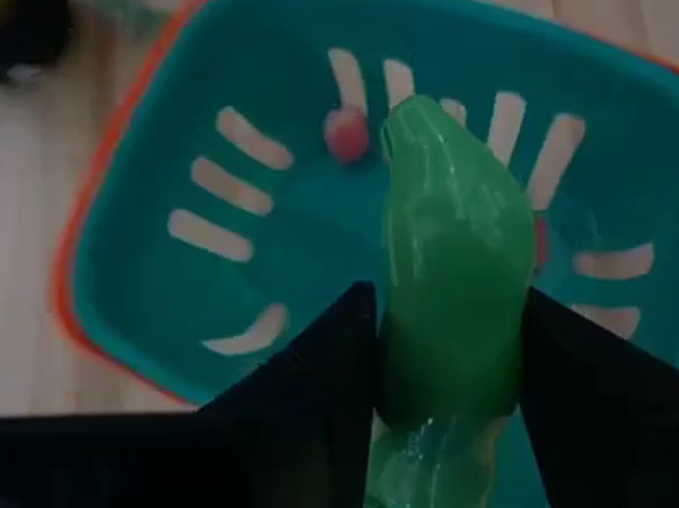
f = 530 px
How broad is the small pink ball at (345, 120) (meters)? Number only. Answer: 0.021
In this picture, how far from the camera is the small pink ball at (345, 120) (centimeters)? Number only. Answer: 25.5
